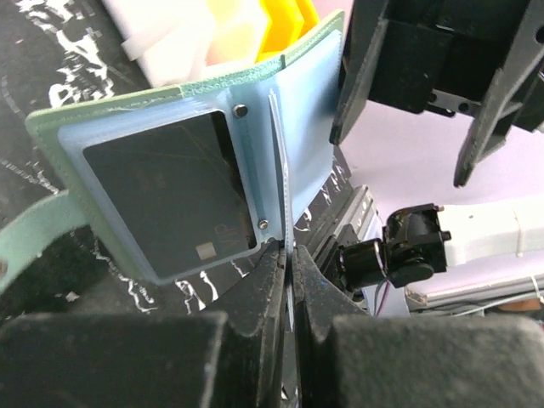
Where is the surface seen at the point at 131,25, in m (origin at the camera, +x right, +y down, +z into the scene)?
(-0.109, -0.139, 0.291)

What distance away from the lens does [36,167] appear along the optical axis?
21.0 cm

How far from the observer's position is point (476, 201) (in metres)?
0.689

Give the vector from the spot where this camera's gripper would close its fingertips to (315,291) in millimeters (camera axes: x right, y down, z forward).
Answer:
(4, 3, -56)

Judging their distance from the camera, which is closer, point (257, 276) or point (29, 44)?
point (257, 276)

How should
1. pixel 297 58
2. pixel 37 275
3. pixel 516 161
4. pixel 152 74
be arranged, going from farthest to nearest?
pixel 516 161, pixel 152 74, pixel 37 275, pixel 297 58

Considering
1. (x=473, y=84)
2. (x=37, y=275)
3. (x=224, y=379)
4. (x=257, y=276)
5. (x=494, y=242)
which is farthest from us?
(x=494, y=242)

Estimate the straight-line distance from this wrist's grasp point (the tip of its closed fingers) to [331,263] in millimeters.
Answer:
358

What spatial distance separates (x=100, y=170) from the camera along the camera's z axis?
14.3 cm

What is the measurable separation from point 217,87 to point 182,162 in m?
0.033

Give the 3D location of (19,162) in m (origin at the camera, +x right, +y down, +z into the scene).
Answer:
(-0.135, -0.022, 0.204)

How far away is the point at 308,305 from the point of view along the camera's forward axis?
84mm

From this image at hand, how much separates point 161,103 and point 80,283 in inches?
4.98

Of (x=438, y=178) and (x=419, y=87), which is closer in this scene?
(x=419, y=87)

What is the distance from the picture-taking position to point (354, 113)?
19.1 cm

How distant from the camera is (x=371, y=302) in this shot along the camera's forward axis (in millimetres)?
565

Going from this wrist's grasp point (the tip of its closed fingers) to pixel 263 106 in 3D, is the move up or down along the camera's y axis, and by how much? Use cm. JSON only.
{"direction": "up", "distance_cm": 6.1}

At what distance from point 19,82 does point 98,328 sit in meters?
0.239

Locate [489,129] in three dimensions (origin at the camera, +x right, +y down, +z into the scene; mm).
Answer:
(100, -34, 162)

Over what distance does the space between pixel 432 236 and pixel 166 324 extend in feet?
1.462

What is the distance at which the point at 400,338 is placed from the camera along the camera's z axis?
3.2cm

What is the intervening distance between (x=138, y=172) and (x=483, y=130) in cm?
15.1

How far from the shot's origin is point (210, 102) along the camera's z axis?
0.146m

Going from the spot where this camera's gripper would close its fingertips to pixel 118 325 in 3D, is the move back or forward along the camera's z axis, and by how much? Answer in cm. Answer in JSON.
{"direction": "back", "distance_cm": 11.5}

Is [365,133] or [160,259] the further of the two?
[365,133]

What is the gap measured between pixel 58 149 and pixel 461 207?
0.438 metres

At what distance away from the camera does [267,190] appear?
182 mm
